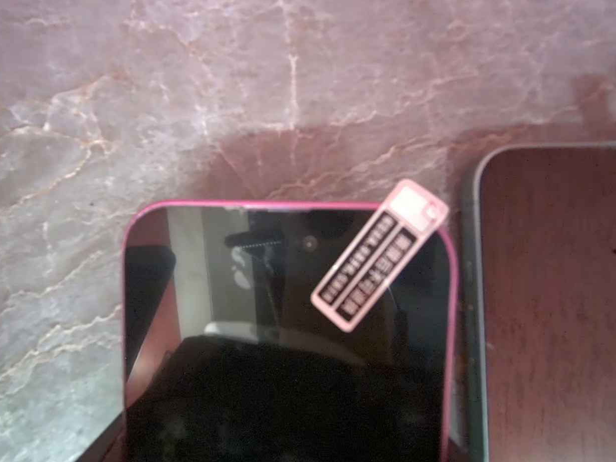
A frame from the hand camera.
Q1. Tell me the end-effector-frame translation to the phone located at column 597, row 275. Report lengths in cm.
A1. It's 9.4 centimeters to the right, 3.5 centimeters up and 1.7 centimeters forward in the gripper's frame.

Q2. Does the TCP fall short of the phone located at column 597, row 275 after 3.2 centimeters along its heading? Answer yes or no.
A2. No

